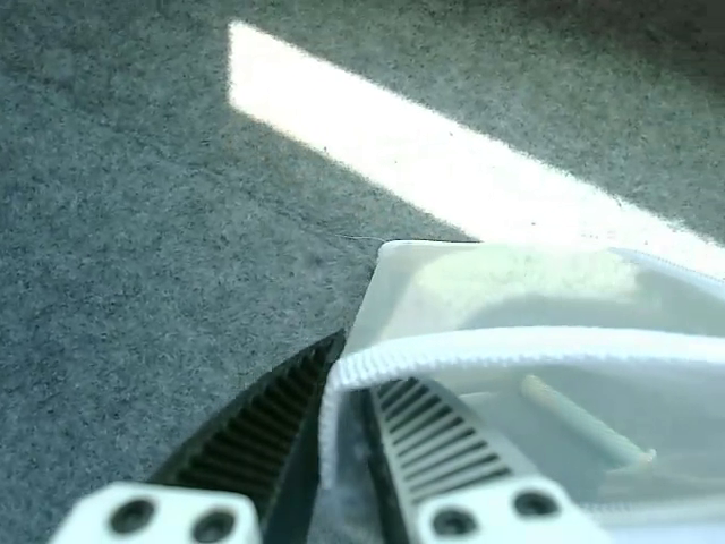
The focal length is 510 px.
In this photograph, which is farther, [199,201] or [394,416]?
[199,201]

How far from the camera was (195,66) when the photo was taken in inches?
12.31

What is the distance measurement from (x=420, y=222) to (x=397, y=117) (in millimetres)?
68

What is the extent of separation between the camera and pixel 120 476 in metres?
0.255

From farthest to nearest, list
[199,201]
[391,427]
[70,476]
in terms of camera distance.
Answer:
[199,201] → [70,476] → [391,427]

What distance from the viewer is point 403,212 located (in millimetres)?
295

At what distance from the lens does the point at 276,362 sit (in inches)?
10.72

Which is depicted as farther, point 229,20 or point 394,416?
point 229,20

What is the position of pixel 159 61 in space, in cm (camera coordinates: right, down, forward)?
(-12.4, -12.8, 31.2)

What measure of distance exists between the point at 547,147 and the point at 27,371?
1.023 feet

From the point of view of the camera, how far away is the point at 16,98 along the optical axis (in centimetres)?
29.9

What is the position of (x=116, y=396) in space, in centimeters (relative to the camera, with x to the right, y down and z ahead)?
(-12.7, 6.3, 26.4)

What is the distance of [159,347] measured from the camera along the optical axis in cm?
27.2

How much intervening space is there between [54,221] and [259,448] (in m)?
0.249

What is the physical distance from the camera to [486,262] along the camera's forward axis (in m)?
0.274

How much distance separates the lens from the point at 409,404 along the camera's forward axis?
0.337 ft

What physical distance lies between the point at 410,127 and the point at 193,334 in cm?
17.3
